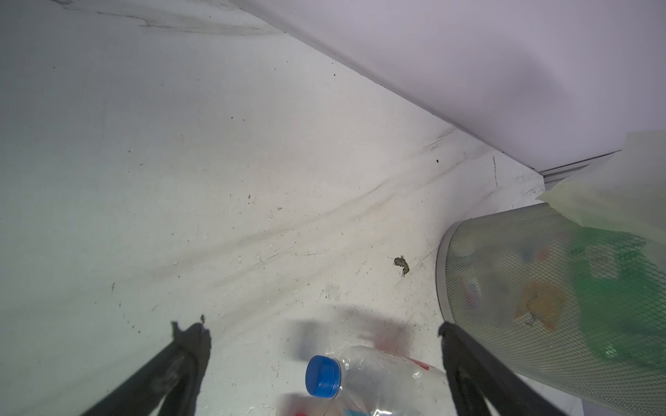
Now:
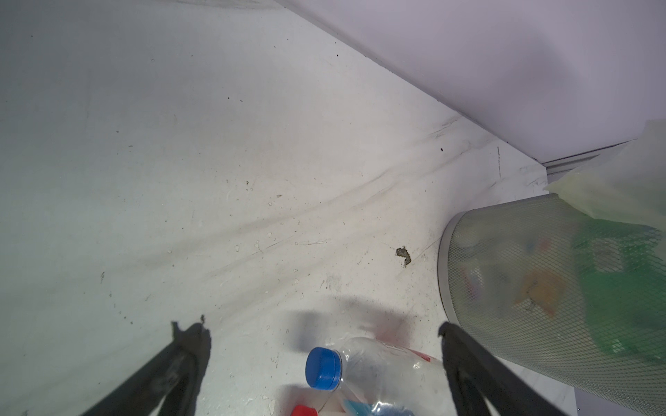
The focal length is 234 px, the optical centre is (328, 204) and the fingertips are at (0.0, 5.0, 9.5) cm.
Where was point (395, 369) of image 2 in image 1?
[394, 377]
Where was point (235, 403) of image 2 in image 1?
[237, 411]
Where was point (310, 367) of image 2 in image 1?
[310, 376]
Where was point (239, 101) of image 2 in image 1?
[241, 120]
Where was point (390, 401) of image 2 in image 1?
[389, 409]
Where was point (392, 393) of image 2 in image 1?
[390, 401]
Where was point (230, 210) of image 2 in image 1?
[233, 223]
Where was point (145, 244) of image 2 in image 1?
[153, 256]
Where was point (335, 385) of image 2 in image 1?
[334, 393]
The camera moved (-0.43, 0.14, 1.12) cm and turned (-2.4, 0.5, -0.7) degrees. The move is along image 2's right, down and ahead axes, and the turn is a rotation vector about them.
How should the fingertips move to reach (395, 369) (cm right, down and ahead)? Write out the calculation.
Same point in image 1: (394, 377)
Lens distortion: small
Without the rotation = (394, 377) rotated by (2.4, -0.5, 0.7) degrees = (388, 363)
Parallax in x = 388 - 395 = -7 px, too small to triangulate
Estimated depth ≈ 23.0 cm
Right of the camera ≈ 6.7 cm
Down from the camera ≈ 15.2 cm
Offset = (right, down, depth) - fingertips = (6.7, 15.2, 23.0) - (0.0, 5.0, 9.5) = (6.7, 10.2, 13.5) cm
If I closed now, would that point be between the fingertips? no
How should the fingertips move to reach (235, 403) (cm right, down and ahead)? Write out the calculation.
Same point in image 1: (237, 411)
Lens distortion: small
Without the rotation = (237, 411) rotated by (2.4, -0.5, 0.7) degrees = (235, 394)
Parallax in y = 394 - 403 = -9 px, too small to triangulate
Estimated depth ≈ 20.4 cm
Right of the camera ≈ -8.1 cm
Down from the camera ≈ 16.2 cm
Offset = (right, down, depth) - fingertips = (-8.1, 16.2, 20.4) - (0.0, 5.0, 9.5) = (-8.1, 11.2, 10.9) cm
If I closed now, would that point be between the fingertips? no
